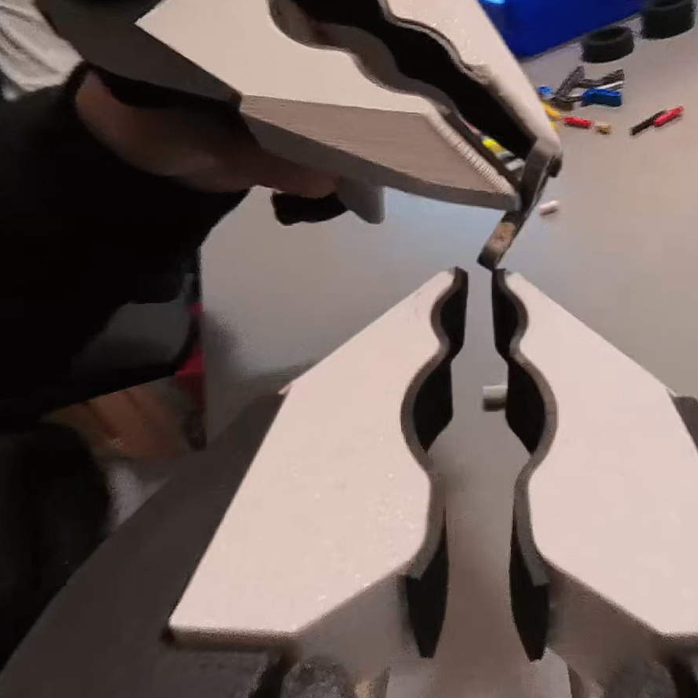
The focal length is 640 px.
| deeper of the spot at pixel x=686, y=190 and the spot at pixel x=239, y=35 | the spot at pixel x=686, y=190 |
| depth of the spot at pixel x=449, y=482 | 24 centimetres |
| the spot at pixel x=236, y=0 depth value | 16 centimetres |
| the spot at pixel x=437, y=61 camera distance | 14 centimetres |
| Distance (the spot at pixel x=236, y=0, the spot at pixel x=437, y=61) | 5 centimetres |
| the spot at pixel x=380, y=574 depth estimate | 7 centimetres |
| the spot at pixel x=239, y=35 to the spot at pixel x=380, y=574 dist | 13 centimetres |
